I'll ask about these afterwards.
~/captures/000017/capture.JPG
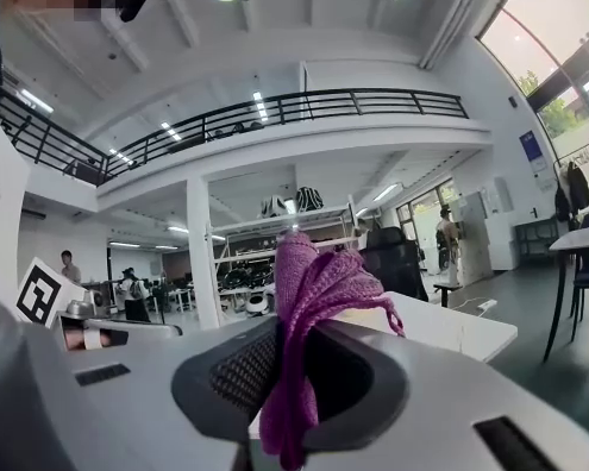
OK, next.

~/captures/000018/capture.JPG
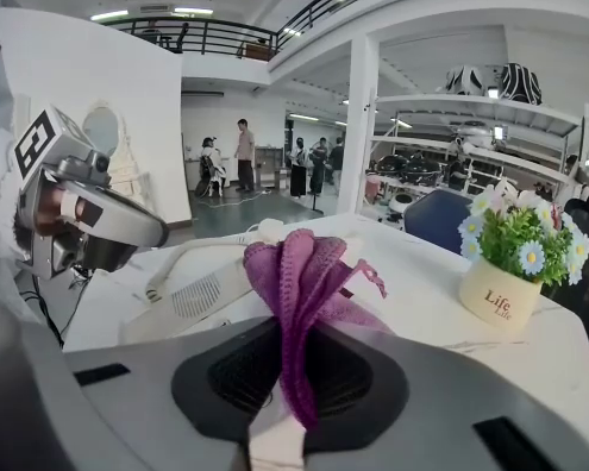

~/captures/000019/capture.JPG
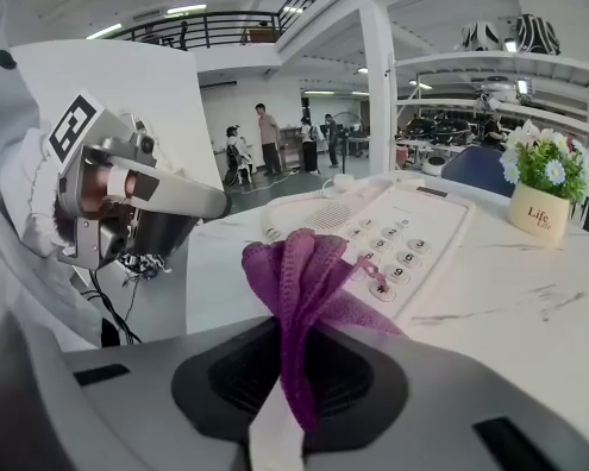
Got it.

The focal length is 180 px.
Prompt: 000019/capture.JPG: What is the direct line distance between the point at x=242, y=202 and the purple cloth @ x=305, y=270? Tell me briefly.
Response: I get 9.6 feet.

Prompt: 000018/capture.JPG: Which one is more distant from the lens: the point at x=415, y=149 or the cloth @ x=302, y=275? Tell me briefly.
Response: the point at x=415, y=149

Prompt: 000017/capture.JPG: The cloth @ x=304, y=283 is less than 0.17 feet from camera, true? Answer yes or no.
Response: No.

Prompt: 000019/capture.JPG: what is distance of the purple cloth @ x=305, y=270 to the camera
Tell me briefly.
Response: Roughly 0.3 feet from the viewpoint.

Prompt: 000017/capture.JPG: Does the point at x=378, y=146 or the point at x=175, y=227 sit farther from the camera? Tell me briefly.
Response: The point at x=175, y=227 is farther.

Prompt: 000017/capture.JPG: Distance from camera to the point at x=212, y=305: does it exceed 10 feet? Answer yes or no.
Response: No.

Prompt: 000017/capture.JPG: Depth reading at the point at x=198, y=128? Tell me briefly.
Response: I'd say 8.8 feet.

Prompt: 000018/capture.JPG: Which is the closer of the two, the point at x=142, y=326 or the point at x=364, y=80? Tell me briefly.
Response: That would be the point at x=142, y=326.

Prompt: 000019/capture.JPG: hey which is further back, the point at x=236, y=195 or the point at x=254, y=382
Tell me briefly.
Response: My answer is the point at x=236, y=195.

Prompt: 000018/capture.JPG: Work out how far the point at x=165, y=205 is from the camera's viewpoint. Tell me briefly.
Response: Looks like 6.2 feet.

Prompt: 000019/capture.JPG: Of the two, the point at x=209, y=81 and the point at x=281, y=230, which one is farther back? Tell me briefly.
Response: The point at x=209, y=81 is further.

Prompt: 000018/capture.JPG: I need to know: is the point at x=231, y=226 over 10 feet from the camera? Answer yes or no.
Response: No.

